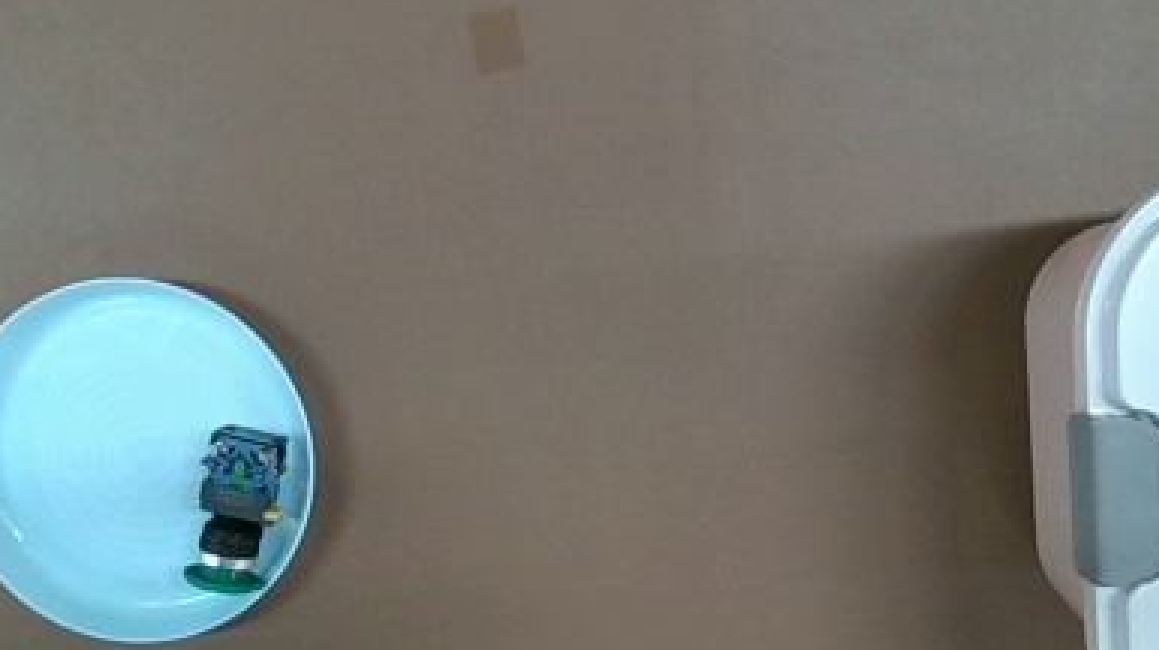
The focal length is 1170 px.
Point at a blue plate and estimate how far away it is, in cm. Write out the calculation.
Location: (88, 401)
Endpoints: (52, 619), (210, 302)
Size in pixels = √((210 − 52)² + (619 − 302)²) = 354 px
Real size ≈ 18.3 cm
Depth = focal length × real size ÷ size in pixels = 1170 × 18.3 ÷ 354 = 60.5 cm
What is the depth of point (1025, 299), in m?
0.571
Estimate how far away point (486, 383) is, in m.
0.585
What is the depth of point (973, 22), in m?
0.556
